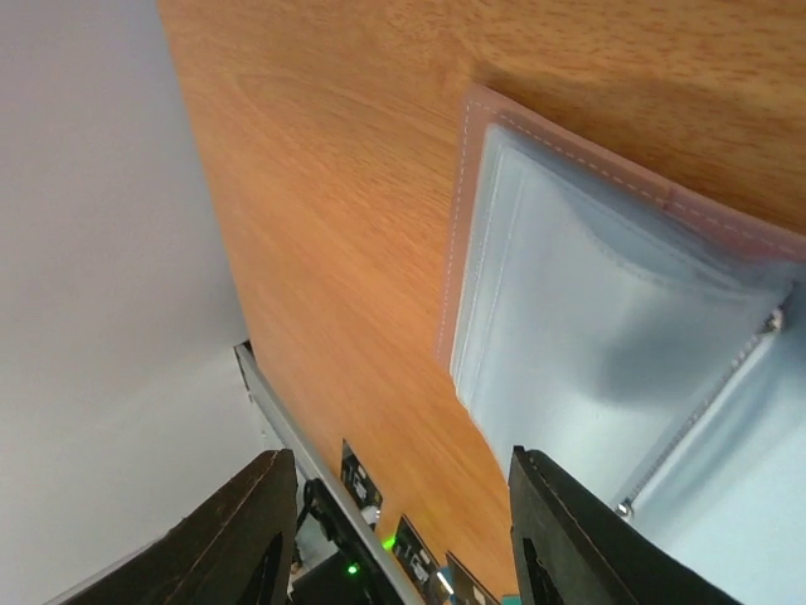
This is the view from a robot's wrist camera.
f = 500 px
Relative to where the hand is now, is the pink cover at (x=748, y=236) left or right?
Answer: Right, I think.
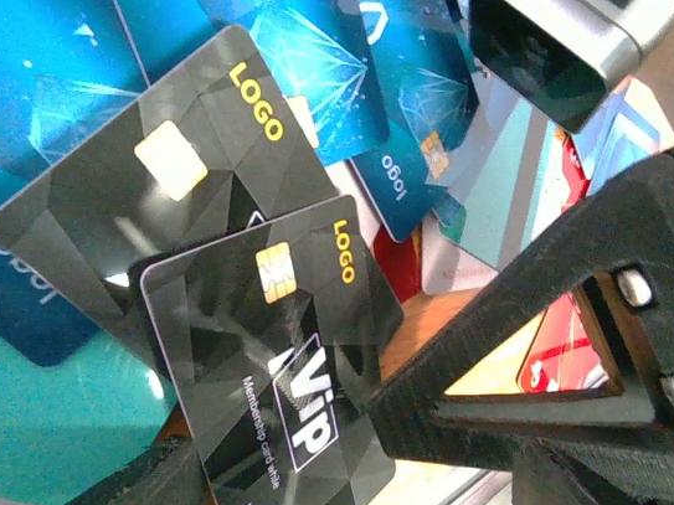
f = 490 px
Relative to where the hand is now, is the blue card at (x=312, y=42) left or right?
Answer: Left, I think.
